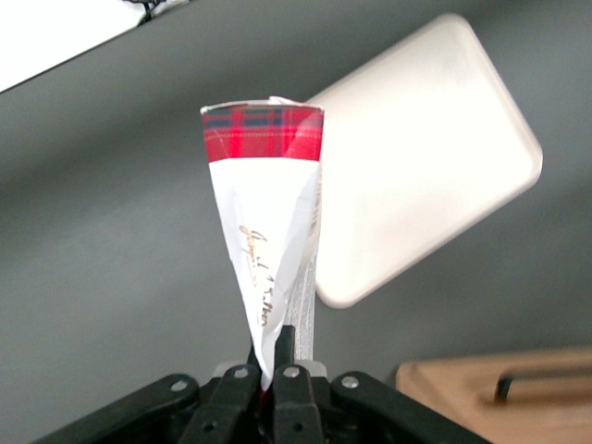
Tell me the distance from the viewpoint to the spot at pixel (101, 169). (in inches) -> 18.8 in
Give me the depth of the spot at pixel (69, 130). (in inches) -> 18.6 in
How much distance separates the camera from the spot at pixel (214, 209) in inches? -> 19.3 in
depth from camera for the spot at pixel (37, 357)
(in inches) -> 19.0 in
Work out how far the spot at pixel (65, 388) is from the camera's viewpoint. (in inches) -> 19.1 in
